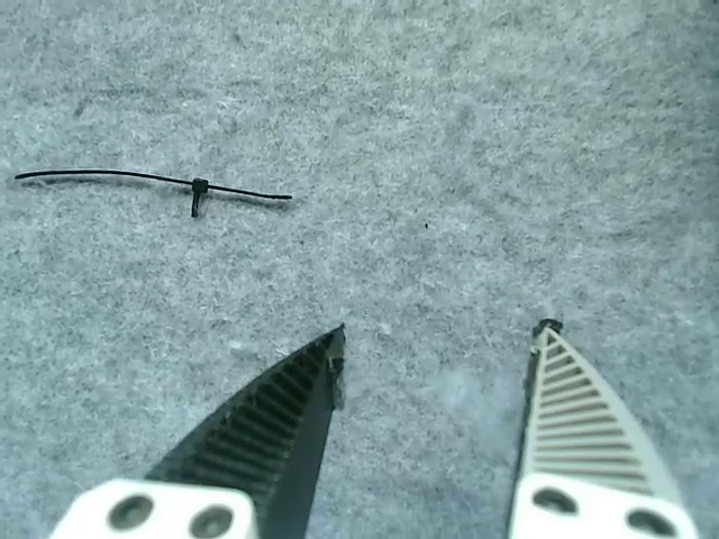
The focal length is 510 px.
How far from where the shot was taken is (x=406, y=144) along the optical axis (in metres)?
0.177

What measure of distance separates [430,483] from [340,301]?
0.216 feet

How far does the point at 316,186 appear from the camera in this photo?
0.180 metres

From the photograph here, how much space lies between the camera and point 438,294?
170 mm

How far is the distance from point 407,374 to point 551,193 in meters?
0.077

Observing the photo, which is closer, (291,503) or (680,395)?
(291,503)

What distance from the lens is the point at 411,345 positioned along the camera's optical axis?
0.170m

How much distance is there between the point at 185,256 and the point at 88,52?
0.305ft

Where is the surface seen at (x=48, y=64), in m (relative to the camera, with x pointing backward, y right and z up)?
(-0.202, -0.123, 0.081)

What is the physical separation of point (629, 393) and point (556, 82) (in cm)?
10.4

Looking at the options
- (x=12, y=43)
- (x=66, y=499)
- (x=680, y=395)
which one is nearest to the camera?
(x=680, y=395)

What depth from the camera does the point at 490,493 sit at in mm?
162

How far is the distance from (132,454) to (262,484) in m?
0.121

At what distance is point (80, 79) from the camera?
199 millimetres

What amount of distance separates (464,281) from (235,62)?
11.7 cm

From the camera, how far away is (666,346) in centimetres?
15.9

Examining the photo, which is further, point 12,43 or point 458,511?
point 12,43

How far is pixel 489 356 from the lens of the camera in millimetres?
166

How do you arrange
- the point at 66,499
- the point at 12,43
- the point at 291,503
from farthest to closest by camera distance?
1. the point at 12,43
2. the point at 66,499
3. the point at 291,503

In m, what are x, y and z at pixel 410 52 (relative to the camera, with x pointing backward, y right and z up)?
(-0.180, 0.018, 0.077)

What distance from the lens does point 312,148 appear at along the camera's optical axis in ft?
0.597

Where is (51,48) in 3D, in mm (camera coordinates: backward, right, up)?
(-203, -123, 88)
